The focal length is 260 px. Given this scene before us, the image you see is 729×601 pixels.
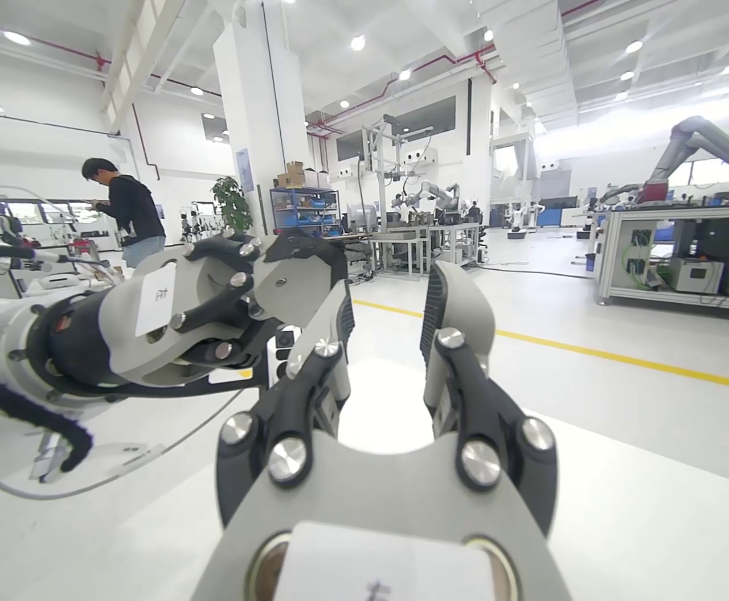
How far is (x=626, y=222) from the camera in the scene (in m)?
2.411

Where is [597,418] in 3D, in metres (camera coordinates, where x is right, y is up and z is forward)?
(1.025, -0.666, 1.236)

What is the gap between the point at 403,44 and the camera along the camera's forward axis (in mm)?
4643

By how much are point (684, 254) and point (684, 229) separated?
0.232m

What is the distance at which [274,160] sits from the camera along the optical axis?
402.9cm

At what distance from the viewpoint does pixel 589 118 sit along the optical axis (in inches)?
222.40

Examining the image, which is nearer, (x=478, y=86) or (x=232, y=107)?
(x=232, y=107)

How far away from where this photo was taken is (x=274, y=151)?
402.0 cm

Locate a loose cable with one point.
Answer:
(99,484)

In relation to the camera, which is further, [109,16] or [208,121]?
[208,121]

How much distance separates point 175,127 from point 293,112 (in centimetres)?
331.6

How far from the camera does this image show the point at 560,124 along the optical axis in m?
5.946

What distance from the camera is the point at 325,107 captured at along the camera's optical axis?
615.1cm

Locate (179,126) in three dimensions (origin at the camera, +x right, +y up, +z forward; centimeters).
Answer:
(-443.5, 332.9, 545.2)

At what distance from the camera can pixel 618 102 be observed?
5.348 m

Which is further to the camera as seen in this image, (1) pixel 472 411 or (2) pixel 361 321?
(2) pixel 361 321

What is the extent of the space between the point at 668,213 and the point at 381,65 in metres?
5.391

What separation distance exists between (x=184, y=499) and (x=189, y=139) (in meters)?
7.445
